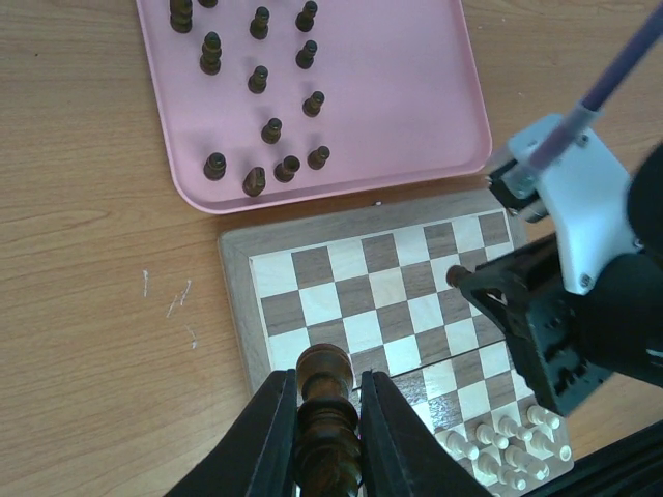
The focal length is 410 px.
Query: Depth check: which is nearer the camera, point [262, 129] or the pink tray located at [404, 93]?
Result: point [262, 129]
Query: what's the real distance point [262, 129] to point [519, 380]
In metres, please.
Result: 0.328 meters
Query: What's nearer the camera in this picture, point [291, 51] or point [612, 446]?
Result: point [291, 51]
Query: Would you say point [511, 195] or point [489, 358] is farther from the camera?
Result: point [489, 358]
